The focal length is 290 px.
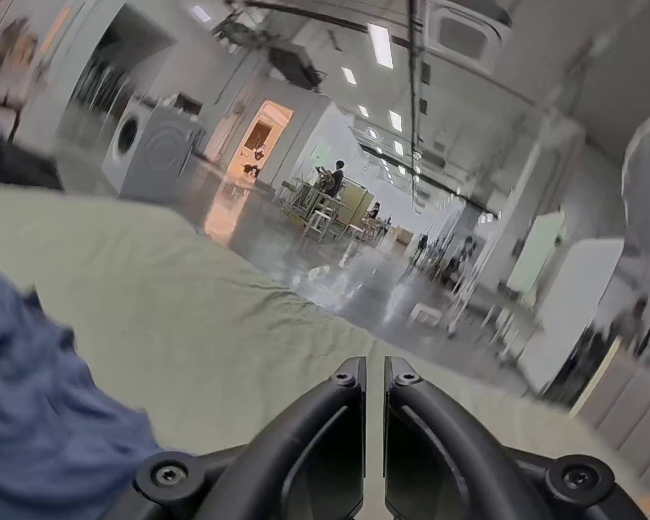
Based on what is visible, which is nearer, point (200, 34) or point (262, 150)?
point (200, 34)

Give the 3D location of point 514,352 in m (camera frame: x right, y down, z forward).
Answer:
(2.326, 1.236, 2.957)

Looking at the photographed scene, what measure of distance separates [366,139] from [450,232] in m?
3.299

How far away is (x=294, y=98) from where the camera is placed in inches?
259.60

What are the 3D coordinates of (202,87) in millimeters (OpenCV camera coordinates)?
(-3169, -4065, 5814)

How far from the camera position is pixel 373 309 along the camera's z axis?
9.646 ft

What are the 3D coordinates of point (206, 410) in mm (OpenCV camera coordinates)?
(-186, 227, 378)

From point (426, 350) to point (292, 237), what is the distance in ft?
8.782

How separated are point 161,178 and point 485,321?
4978 mm

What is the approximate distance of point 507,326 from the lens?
11.390ft

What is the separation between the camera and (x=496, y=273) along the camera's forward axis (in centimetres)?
501.0

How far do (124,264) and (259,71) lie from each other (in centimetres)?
761.4

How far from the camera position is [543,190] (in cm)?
470.4

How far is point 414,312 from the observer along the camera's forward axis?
3.110 meters

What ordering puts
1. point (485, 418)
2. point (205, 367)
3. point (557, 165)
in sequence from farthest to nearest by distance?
1. point (557, 165)
2. point (485, 418)
3. point (205, 367)

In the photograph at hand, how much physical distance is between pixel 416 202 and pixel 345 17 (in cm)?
462.8

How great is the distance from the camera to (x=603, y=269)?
1.812 m

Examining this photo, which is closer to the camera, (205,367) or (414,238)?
(205,367)

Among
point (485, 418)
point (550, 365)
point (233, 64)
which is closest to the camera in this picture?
point (485, 418)

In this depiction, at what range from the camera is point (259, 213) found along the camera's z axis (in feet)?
15.317

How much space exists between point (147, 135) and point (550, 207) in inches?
268.76

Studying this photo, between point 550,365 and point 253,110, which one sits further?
point 253,110

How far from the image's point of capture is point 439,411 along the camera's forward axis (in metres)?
0.067
